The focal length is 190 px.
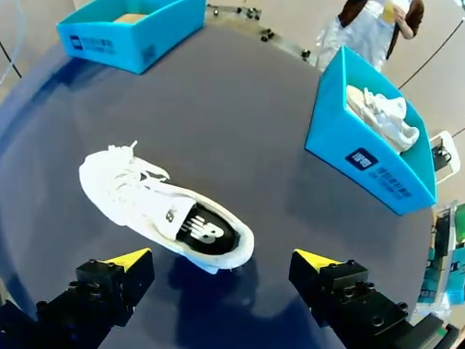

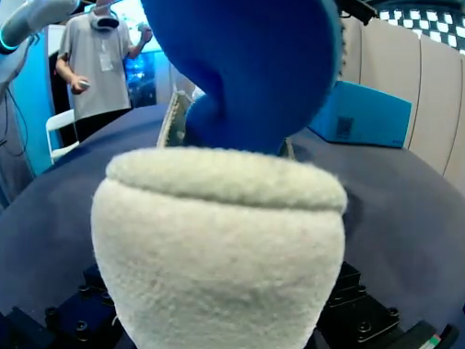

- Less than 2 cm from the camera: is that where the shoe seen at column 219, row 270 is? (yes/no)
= No
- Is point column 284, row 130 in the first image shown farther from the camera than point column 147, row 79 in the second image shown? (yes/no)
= No
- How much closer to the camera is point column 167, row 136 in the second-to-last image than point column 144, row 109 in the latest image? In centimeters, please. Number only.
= 42.4
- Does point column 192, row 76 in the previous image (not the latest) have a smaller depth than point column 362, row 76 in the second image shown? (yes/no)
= Yes
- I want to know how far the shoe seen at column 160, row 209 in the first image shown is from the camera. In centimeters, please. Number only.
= 20.8
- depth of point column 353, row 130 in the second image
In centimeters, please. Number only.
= 37.6
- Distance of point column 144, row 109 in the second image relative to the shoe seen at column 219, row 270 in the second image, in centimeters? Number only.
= 87.8
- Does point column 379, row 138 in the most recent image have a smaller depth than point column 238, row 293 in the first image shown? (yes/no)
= No
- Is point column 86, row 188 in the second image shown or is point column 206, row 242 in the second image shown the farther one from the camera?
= point column 86, row 188 in the second image shown
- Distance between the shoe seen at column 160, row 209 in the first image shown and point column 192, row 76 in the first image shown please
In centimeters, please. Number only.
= 32.8
